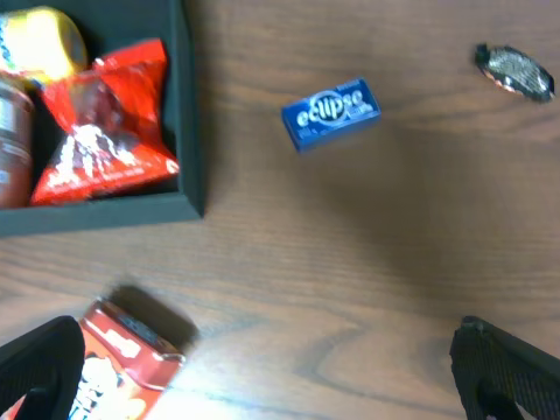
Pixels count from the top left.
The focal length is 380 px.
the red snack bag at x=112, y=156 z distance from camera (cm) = 26.2
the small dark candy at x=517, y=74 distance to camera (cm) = 33.7
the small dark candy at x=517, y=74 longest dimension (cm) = 7.4
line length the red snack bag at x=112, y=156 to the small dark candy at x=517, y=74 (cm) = 35.1
